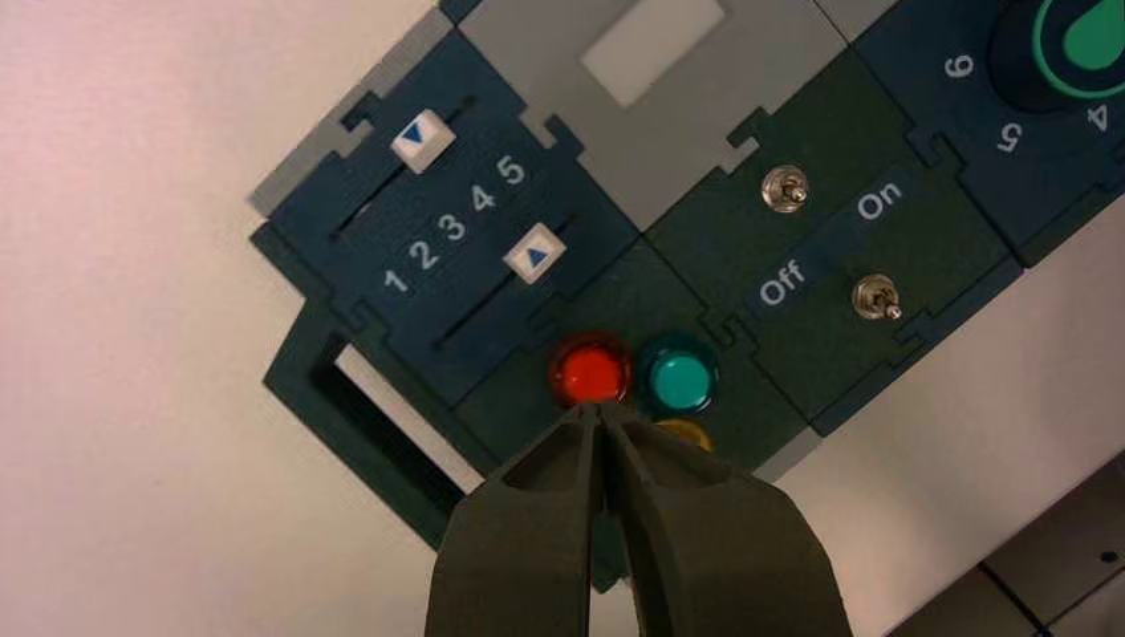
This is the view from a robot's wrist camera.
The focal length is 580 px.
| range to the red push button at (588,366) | 21.1 centimeters. |
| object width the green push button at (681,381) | 2.3 centimeters. |
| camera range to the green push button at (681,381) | 21.1 centimeters. |
